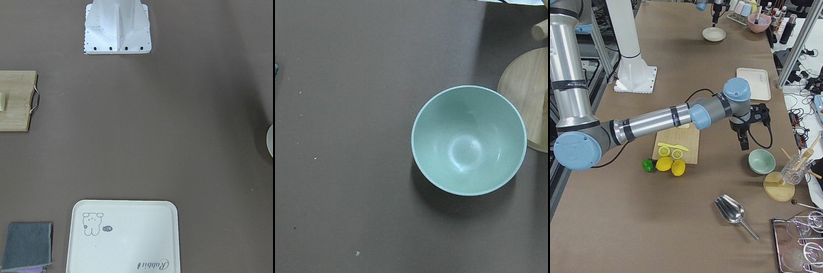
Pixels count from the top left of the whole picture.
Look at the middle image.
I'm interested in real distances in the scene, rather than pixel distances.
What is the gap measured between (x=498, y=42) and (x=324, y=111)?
0.269m

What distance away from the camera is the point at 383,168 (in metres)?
0.455

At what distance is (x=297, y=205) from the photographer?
45.8 cm

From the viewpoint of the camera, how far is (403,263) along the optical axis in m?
0.415

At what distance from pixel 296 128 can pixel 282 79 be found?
0.272 ft

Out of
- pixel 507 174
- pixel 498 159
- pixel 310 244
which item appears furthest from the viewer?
pixel 310 244

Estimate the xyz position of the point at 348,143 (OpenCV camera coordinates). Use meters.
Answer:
(-0.085, 0.010, 0.473)

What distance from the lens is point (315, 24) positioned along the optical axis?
541 millimetres

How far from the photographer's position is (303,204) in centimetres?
45.8

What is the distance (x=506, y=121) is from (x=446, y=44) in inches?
6.38

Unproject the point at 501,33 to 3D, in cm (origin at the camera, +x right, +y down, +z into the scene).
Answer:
(13.2, -15.2, 48.9)

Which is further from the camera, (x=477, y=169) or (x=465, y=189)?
(x=477, y=169)

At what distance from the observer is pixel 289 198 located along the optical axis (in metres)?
0.463

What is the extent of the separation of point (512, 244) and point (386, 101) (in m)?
0.255

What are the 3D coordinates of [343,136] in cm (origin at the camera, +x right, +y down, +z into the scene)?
(-9.3, 0.1, 47.7)

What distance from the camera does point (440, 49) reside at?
495 mm

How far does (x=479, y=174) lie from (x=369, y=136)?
160 millimetres

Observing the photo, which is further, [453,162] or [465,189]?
[453,162]

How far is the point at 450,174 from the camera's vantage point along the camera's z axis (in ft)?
1.378

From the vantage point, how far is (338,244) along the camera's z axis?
435 mm

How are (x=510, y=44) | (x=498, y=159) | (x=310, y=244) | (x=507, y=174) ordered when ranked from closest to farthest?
(x=507, y=174)
(x=498, y=159)
(x=310, y=244)
(x=510, y=44)

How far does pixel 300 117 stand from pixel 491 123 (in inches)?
10.53

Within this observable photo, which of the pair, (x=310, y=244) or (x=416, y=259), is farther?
(x=310, y=244)
